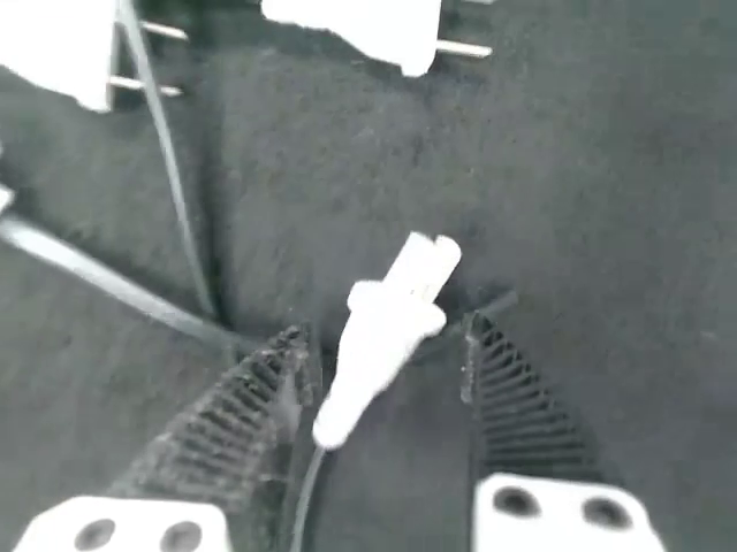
Measure how far the small white plug at column 392, row 304 and the surface at column 522, row 304 are from each other. Use a full sentence.
The segment joining the small white plug at column 392, row 304 and the surface at column 522, row 304 has a length of 38 mm.

Depth estimate for the surface at column 590, row 173, please. Use a full sentence.
Along the camera's viewing axis, the surface at column 590, row 173 is 146 mm out.

Tell me the distance between the camera and the surface at column 273, row 385. Use a full sentence.
The camera sees the surface at column 273, row 385 at a depth of 105 mm.

How much distance separates the camera from the small white plug at column 392, row 304? Use a full sentence.
From the lens, the small white plug at column 392, row 304 is about 140 mm away.

What distance separates the surface at column 522, row 304 from the camera? Use a full sentence.
The camera is separated from the surface at column 522, row 304 by 147 mm.

So how far away from us is the surface at column 317, row 48 in this picture? Use a full sentence.
Looking through the camera, the surface at column 317, row 48 is about 133 mm away.

What's the distance from my viewpoint to the surface at column 423, row 399? Use a full sentence.
Looking through the camera, the surface at column 423, row 399 is about 146 mm away.

